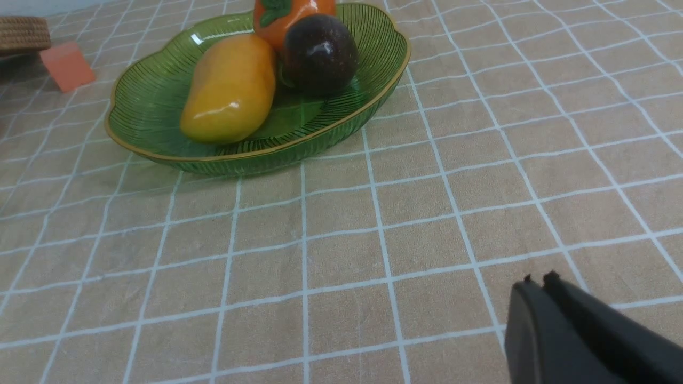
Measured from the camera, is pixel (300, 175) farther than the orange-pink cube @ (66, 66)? no
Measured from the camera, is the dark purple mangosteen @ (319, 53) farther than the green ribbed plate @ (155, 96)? no
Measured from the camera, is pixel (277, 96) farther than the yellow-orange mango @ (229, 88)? yes
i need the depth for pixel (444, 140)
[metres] 0.352
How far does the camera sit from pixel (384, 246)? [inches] 11.4
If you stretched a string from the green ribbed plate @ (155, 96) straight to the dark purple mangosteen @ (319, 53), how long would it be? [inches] 6.6
